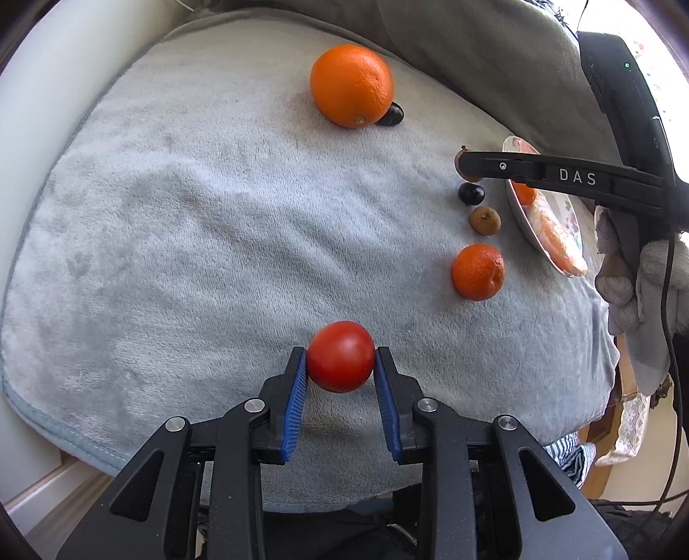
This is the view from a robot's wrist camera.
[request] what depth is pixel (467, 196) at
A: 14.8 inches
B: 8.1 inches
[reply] B
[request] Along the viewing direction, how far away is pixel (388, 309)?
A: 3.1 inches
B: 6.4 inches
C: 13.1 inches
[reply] B
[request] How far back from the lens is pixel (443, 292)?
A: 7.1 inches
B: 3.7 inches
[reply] A
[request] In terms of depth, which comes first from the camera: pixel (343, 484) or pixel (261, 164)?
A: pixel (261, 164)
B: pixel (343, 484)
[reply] B
